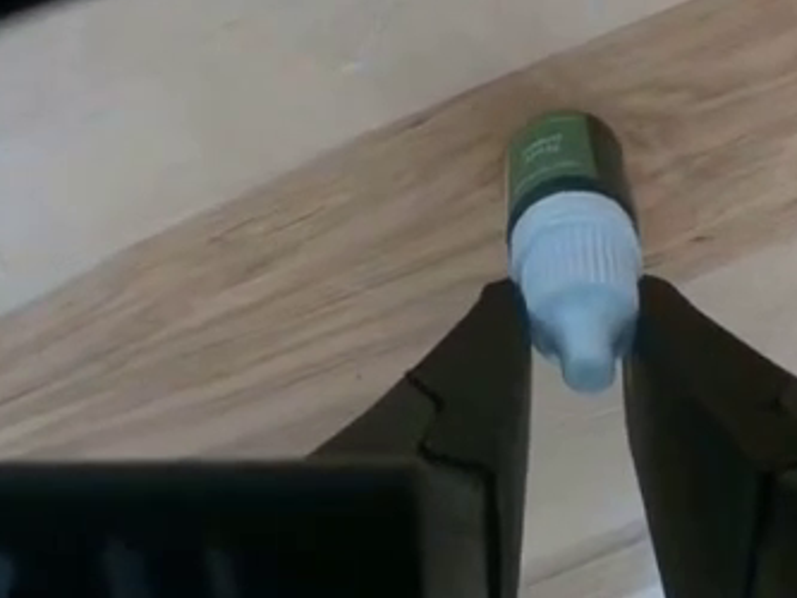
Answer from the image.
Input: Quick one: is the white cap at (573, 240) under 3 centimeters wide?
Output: yep
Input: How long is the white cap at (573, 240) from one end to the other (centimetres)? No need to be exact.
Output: 3 centimeters
